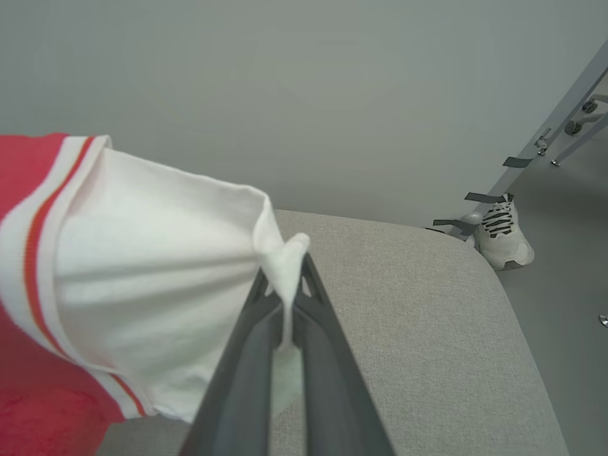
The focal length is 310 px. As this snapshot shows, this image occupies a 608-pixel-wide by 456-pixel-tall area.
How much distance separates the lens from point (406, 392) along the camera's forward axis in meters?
0.309

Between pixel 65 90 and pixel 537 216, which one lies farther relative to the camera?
pixel 537 216

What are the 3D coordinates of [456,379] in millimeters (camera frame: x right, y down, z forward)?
(156, 155, 329)

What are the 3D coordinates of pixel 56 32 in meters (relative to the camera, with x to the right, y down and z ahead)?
(-0.388, -0.309, 0.440)

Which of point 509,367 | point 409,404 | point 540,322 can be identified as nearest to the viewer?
point 409,404

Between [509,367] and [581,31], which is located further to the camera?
[581,31]

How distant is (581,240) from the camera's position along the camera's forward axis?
1.043 meters

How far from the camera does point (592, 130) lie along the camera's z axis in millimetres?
1202

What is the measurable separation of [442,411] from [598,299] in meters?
0.896

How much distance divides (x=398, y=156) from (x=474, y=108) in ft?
0.450

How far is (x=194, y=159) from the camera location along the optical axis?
618 millimetres

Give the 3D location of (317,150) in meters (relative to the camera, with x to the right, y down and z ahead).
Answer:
(0.025, -0.145, 0.586)

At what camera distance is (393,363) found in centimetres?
32.5

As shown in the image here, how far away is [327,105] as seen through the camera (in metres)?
0.517

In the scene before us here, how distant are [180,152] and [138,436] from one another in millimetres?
502

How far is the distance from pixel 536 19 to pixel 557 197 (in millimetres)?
999

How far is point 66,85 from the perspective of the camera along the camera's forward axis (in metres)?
0.507

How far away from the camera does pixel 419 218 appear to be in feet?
2.334

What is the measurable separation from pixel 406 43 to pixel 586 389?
2.753ft

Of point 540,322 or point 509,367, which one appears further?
point 540,322

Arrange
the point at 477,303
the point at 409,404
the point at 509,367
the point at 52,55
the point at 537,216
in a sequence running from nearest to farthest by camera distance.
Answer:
the point at 409,404 → the point at 509,367 → the point at 477,303 → the point at 52,55 → the point at 537,216

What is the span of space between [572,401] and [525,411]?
1.823 ft

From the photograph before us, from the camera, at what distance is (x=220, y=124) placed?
0.554 meters
